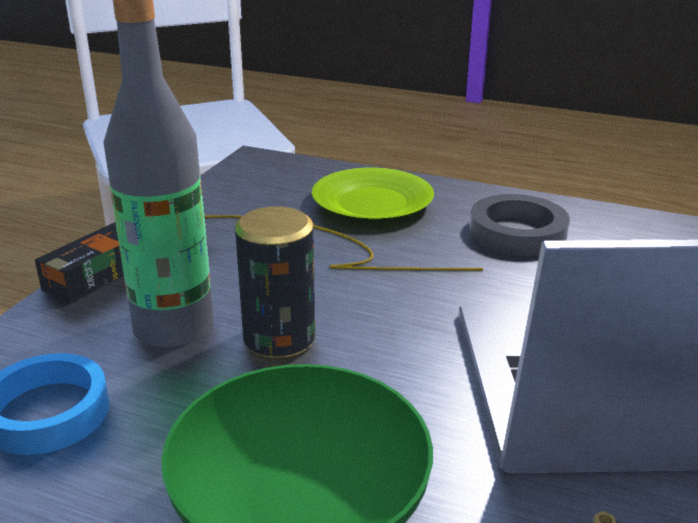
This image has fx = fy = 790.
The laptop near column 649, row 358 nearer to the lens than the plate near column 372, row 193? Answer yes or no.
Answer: yes
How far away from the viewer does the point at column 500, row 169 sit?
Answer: 289.8 cm
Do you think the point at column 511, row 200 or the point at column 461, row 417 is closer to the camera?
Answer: the point at column 461, row 417
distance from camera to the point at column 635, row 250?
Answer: 45.8 cm
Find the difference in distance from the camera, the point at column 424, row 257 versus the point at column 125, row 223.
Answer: 20.1 cm
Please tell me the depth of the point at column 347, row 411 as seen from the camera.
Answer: 60.1 cm
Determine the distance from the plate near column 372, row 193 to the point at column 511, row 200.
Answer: 17.5 cm
